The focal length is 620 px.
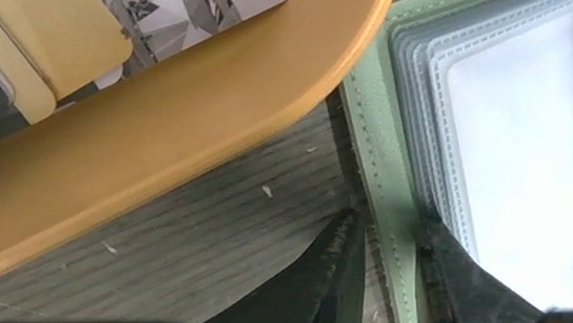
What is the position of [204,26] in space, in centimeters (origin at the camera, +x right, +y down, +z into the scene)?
(-1.4, -2.4, 11.2)

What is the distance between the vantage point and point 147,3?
108 millimetres

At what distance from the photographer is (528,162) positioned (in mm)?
140

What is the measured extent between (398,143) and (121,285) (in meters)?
0.07

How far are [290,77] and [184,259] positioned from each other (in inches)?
2.56

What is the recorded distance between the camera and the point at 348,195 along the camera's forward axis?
147 mm

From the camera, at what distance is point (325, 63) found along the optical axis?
0.290 feet

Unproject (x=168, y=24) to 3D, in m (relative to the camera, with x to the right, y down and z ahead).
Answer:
(-0.020, -0.023, 0.110)

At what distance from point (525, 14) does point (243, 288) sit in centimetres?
9.0

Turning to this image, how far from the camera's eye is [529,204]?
145mm

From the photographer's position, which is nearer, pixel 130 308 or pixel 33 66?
pixel 33 66

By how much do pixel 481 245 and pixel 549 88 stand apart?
0.04 m

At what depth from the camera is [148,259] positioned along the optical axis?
0.463 ft

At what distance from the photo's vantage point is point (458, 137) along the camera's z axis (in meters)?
0.13

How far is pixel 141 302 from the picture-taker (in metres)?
0.14

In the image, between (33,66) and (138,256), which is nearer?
(33,66)

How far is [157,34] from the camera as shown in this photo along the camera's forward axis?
11.0cm

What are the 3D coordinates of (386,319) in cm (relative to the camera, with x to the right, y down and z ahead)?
(2.7, 4.3, 16.6)

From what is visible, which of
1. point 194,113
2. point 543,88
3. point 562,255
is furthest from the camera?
point 562,255

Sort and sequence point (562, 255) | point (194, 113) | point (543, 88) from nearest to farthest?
point (194, 113)
point (543, 88)
point (562, 255)

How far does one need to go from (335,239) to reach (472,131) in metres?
0.04

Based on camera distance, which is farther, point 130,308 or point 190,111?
point 130,308

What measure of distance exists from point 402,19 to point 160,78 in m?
0.05
